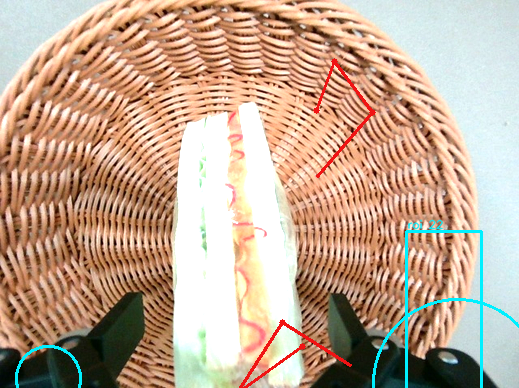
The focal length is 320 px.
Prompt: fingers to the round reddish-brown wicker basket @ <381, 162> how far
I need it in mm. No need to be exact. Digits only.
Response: 128

